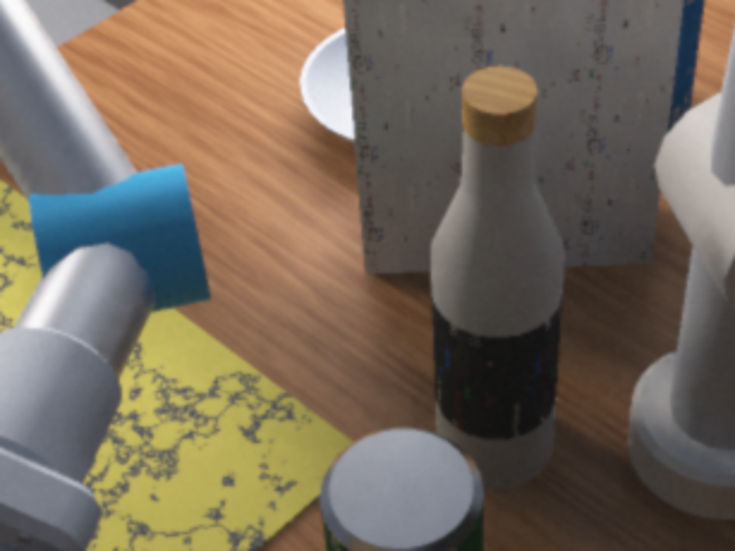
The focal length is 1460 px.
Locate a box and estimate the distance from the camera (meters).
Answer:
(537,17), 0.706 meters

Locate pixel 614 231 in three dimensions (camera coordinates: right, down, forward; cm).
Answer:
(13.8, -2.5, 81.0)

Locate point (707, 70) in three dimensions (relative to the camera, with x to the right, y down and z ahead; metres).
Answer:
(0.223, -0.134, 0.948)

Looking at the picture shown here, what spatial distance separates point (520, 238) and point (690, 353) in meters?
0.110

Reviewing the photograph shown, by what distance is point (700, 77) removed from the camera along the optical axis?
94.3cm

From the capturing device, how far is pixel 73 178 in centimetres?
61.4

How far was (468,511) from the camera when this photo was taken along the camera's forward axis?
574 mm

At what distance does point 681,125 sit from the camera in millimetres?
616

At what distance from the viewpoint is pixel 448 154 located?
0.770 m

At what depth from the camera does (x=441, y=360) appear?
0.682 metres

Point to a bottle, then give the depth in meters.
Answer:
(499, 291), 0.627 meters

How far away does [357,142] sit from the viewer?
2.507ft

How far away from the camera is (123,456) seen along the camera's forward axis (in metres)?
0.753
